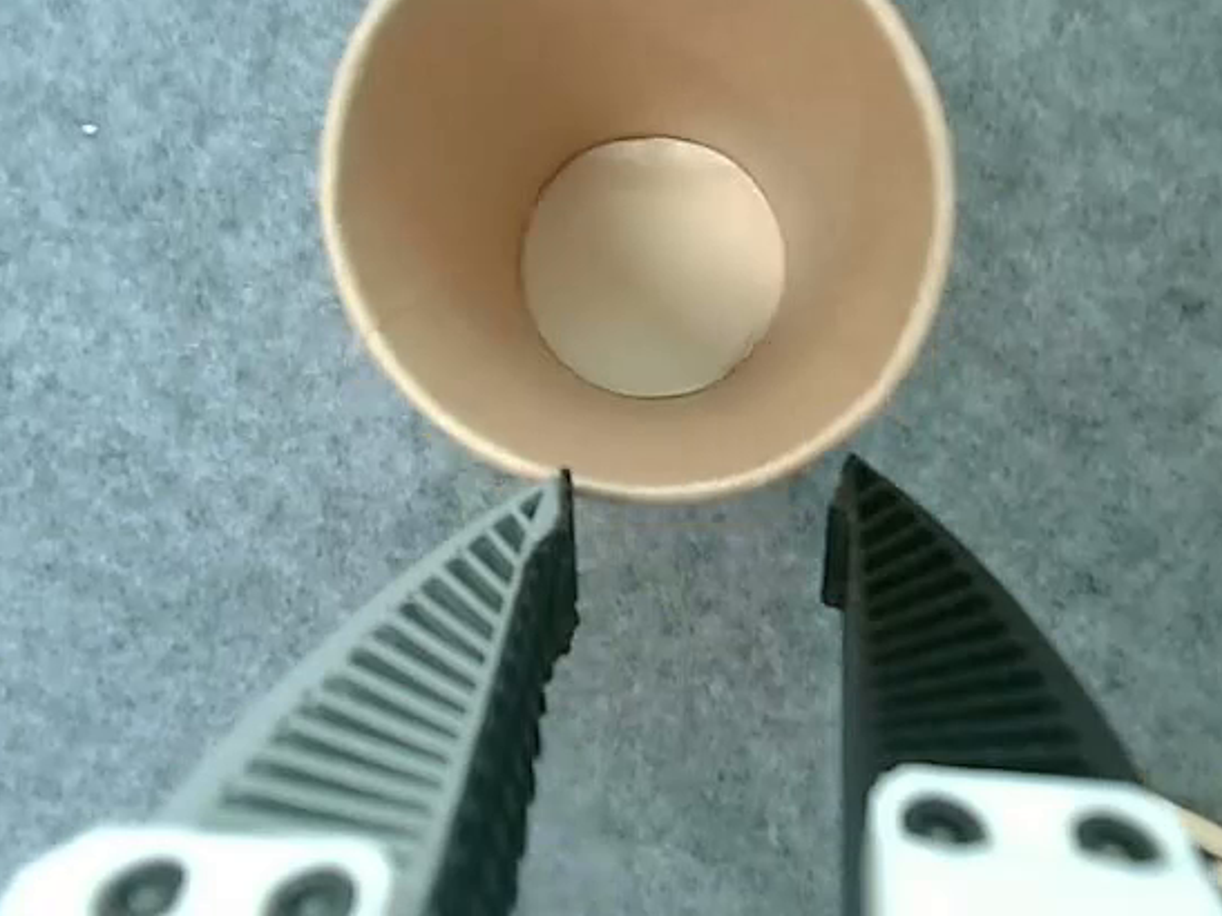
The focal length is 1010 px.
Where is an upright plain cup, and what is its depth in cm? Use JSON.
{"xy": [640, 179], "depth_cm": 19.2}
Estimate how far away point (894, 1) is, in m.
0.196
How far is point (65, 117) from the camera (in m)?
0.190
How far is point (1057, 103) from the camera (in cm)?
19.7
